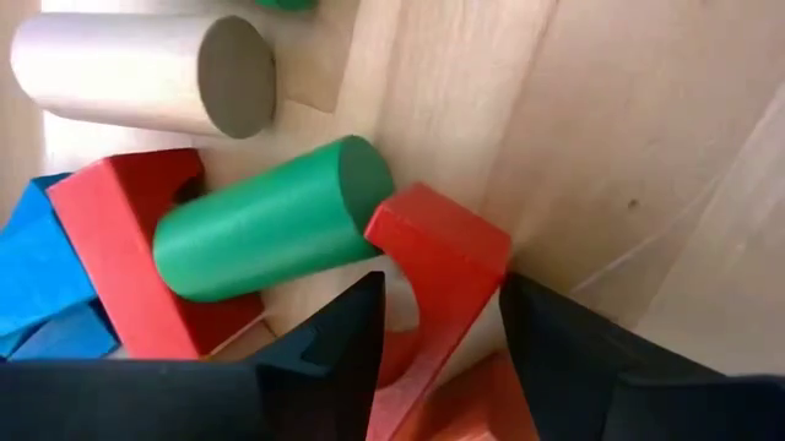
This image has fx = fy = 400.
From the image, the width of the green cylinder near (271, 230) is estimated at 3cm.
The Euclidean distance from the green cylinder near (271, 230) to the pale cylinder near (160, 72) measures 4cm.
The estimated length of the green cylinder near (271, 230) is 7cm.
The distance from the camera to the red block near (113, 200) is 11cm.
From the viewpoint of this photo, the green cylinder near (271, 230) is 9cm away.
